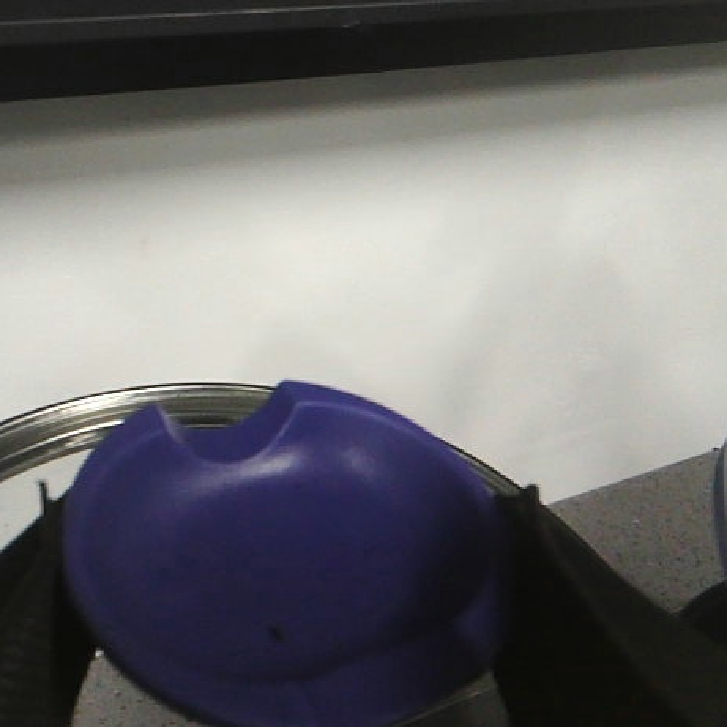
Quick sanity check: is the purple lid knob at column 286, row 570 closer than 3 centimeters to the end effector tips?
yep
